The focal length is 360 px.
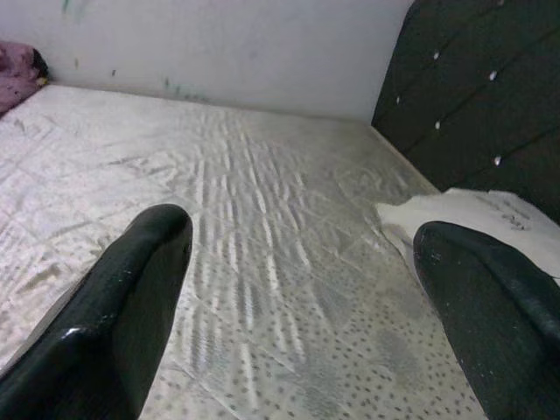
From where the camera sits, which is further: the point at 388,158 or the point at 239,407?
the point at 388,158

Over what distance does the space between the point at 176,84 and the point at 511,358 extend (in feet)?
4.692

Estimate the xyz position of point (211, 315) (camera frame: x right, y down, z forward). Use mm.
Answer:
(-113, 168, 558)

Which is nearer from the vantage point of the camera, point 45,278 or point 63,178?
point 45,278

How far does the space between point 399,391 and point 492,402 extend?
1.673 feet

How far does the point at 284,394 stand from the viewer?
47.5 cm

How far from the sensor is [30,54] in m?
1.129

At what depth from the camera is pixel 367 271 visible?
721mm

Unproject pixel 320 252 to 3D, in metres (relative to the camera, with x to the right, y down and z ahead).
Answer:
(0.078, 0.091, 0.744)

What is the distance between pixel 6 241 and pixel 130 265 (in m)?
0.703

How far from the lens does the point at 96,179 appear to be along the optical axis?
31.87 inches

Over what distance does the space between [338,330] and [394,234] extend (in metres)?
0.298

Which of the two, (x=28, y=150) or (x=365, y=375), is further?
(x=28, y=150)

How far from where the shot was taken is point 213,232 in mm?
728

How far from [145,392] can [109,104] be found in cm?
130.3

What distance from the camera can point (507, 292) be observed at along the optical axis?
0.225 ft

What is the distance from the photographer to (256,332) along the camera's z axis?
0.548 metres

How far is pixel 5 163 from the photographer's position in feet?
2.618

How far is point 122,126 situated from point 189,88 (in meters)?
0.373

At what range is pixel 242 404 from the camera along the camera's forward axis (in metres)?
0.453

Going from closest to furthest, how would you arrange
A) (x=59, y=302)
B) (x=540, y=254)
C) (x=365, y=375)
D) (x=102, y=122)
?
(x=59, y=302) < (x=365, y=375) < (x=540, y=254) < (x=102, y=122)

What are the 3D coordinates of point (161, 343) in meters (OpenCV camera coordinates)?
(-0.029, 0.032, 0.084)

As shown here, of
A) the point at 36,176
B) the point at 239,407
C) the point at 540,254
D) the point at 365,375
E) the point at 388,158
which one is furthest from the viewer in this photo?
the point at 388,158
